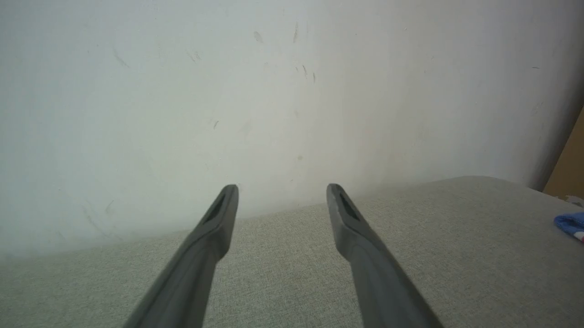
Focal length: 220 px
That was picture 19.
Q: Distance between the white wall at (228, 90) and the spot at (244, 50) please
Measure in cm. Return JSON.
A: {"result_cm": 6.9}
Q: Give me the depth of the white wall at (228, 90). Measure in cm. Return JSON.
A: {"result_cm": 37.5}
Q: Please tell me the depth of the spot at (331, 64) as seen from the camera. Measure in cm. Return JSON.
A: {"result_cm": 41.2}
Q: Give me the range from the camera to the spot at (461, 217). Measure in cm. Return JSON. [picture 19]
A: {"result_cm": 31.0}
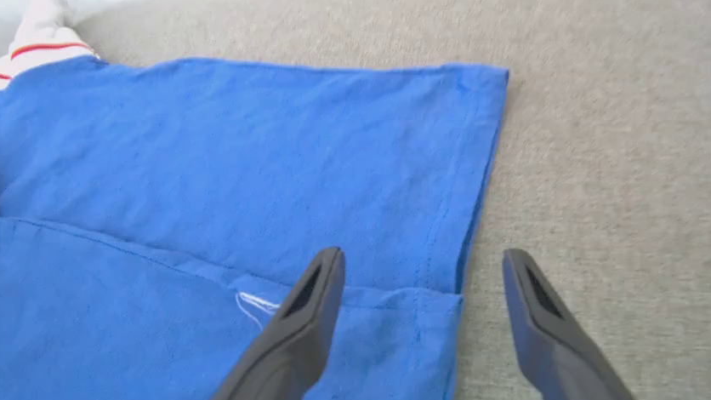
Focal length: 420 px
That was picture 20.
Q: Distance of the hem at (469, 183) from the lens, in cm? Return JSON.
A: {"result_cm": 19.2}
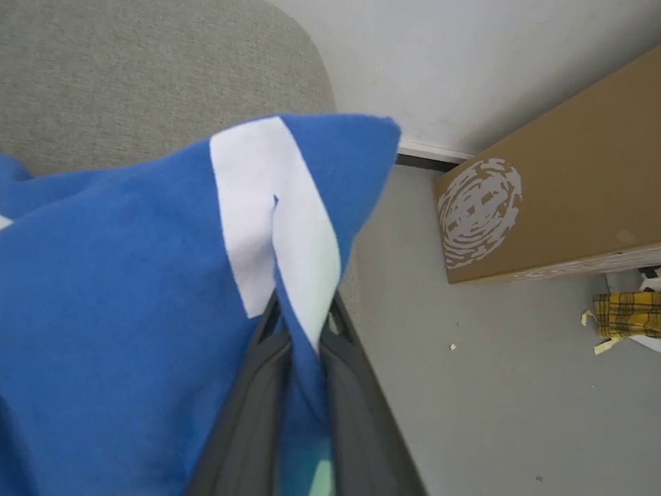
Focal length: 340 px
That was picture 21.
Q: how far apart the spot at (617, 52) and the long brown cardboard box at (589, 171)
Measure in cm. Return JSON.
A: {"result_cm": 19.5}
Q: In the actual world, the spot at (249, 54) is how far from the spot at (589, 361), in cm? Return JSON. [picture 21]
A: {"result_cm": 101.8}
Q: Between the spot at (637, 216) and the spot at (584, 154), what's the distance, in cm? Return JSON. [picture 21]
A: {"result_cm": 11.6}
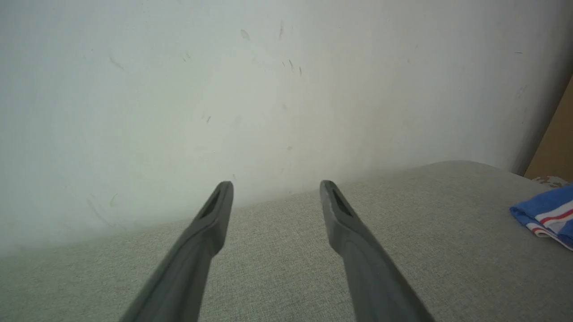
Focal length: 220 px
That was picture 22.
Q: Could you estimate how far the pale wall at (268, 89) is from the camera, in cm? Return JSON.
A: {"result_cm": 41.7}
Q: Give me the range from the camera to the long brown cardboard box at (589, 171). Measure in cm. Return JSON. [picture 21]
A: {"result_cm": 51.9}
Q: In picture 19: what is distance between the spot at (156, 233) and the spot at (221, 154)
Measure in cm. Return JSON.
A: {"result_cm": 19.8}
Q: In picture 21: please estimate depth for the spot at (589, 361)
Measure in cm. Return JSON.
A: {"result_cm": 86.4}
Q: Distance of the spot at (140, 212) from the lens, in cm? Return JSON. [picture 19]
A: {"result_cm": 40.2}
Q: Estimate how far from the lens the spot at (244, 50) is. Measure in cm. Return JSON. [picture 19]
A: {"result_cm": 36.0}
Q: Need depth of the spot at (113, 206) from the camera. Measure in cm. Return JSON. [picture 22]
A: {"result_cm": 41.3}
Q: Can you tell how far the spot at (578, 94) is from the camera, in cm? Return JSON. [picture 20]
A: {"result_cm": 20.6}
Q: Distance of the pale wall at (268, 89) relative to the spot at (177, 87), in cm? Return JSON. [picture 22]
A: {"result_cm": 15.7}
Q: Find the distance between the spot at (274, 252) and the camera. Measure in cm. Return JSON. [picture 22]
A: {"result_cm": 25.8}
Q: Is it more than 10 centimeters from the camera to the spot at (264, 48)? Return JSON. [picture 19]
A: {"result": true}
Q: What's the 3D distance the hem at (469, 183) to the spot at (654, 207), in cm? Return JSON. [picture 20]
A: {"result_cm": 8.2}
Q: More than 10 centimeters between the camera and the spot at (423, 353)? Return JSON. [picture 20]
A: {"result": true}
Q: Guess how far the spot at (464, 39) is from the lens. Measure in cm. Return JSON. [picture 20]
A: {"result_cm": 25.2}
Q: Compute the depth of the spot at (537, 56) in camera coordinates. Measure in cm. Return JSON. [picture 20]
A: {"result_cm": 22.8}
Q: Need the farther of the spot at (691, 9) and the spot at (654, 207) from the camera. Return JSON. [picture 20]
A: {"result": "spot at (691, 9)"}
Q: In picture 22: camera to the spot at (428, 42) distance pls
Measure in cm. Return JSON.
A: {"result_cm": 48.3}
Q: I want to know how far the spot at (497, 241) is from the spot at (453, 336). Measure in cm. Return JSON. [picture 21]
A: {"result_cm": 21.1}
